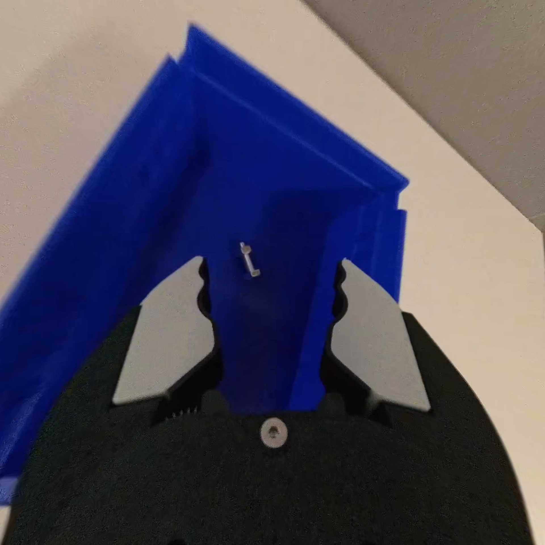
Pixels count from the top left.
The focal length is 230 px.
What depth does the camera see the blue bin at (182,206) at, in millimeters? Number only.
229
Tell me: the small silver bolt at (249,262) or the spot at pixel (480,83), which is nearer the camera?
small silver bolt at (249,262)
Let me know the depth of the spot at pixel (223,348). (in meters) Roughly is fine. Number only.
0.22
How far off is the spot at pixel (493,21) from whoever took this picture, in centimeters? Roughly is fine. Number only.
32
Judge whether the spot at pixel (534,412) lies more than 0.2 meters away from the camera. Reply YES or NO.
YES.
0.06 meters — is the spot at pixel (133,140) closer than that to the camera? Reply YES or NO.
NO.
